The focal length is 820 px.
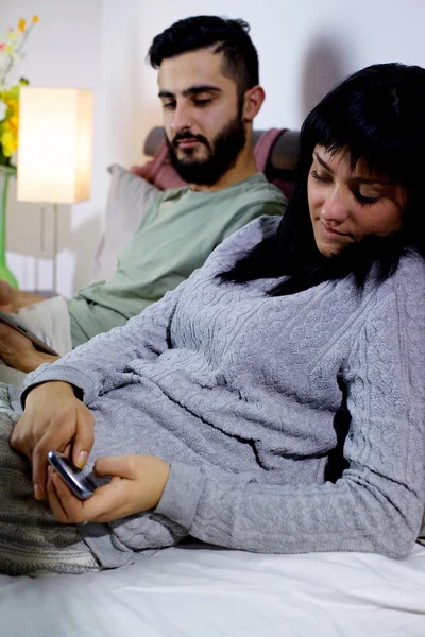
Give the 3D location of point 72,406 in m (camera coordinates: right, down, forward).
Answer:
(-0.18, 0.11, 1.06)

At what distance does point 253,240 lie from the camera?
132 centimetres

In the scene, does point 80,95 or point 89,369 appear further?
point 80,95

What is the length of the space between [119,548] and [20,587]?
12 centimetres

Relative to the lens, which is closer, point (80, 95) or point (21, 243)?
point (80, 95)

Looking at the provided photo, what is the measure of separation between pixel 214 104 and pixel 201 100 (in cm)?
3

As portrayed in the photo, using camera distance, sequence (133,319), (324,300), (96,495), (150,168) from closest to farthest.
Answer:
(96,495) < (324,300) < (133,319) < (150,168)

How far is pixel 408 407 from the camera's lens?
0.91 meters

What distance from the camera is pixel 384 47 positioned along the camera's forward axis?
1.67m

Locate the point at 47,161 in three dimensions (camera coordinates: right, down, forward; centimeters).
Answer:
(-57, -54, 281)

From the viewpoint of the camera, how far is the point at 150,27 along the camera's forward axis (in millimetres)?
3121

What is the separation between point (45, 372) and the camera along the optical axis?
113 centimetres

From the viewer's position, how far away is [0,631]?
804 millimetres

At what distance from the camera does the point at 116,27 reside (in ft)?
11.6

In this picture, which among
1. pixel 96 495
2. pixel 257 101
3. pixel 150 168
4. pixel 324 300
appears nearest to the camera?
pixel 96 495

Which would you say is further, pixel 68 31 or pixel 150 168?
pixel 68 31

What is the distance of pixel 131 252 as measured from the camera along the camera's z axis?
81.7 inches

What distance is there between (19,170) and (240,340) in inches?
77.8

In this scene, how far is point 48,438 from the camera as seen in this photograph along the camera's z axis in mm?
973

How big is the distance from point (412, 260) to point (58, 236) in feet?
10.0

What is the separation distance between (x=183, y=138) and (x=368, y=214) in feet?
3.57

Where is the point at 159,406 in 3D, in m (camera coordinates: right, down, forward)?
(-0.07, 0.12, 1.11)

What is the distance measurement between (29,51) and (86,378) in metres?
2.97
